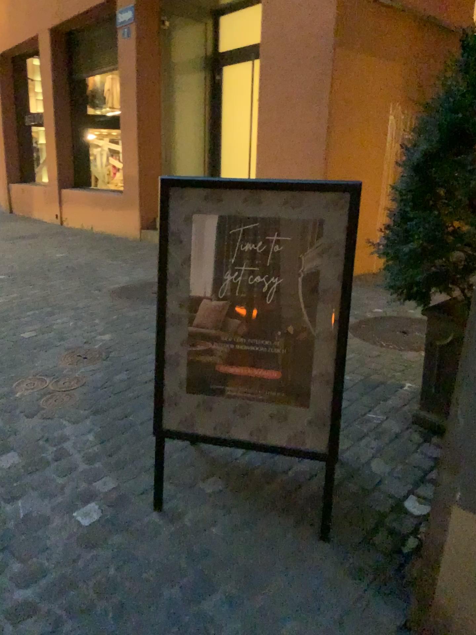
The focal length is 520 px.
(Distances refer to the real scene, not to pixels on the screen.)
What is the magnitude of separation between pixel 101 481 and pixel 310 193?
1.31 metres

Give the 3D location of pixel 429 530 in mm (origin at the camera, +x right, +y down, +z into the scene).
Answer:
(495, 568, 1352)

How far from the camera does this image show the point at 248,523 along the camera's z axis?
178cm

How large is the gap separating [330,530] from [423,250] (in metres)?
1.13

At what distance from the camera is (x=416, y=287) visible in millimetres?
2199

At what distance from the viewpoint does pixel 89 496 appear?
191 centimetres

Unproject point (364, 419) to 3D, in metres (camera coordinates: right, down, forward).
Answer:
(0.59, 0.51, 2.44)

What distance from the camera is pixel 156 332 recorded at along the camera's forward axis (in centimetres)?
179

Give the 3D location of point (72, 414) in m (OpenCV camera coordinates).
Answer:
(-0.78, 0.49, 2.46)

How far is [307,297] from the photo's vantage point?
1650 millimetres

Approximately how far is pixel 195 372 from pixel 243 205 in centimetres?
57

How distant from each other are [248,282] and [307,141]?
349 centimetres

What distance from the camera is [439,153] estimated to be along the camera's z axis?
80.9 inches

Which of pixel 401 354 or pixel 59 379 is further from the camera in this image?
pixel 401 354

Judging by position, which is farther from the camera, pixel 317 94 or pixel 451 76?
pixel 317 94

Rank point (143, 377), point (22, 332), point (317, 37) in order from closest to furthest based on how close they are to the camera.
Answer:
point (143, 377) < point (22, 332) < point (317, 37)

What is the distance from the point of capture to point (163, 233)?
1743mm

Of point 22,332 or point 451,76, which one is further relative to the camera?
point 22,332

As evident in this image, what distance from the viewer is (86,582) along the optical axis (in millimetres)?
1539

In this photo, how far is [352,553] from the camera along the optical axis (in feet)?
5.44

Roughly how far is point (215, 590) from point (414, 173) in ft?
5.58

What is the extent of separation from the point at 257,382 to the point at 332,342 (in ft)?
0.92

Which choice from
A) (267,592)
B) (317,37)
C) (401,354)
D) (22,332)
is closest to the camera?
(267,592)
